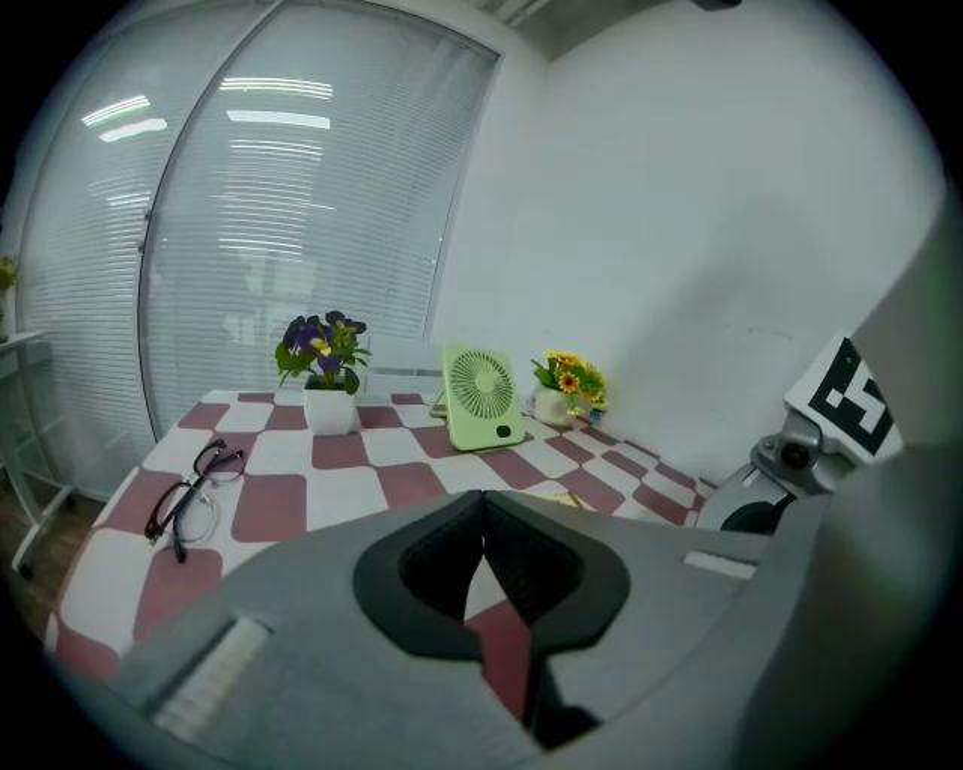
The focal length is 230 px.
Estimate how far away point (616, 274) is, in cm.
50.1
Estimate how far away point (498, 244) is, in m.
0.858
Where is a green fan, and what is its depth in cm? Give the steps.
Location: (480, 397)
Opposite edges: (475, 348), (488, 448)
Apparent span = sqrt((488 - 475)**2 + (448 - 348)**2) = 101 px
Physical span ~ 16.1 cm
Depth = focal length * physical span / apparent span = 230 * 16.1 / 101 = 36.7 cm
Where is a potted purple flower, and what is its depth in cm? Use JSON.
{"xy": [322, 369], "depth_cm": 22.4}
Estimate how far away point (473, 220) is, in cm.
77.7
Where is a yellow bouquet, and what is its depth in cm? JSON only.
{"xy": [568, 384], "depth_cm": 39.0}
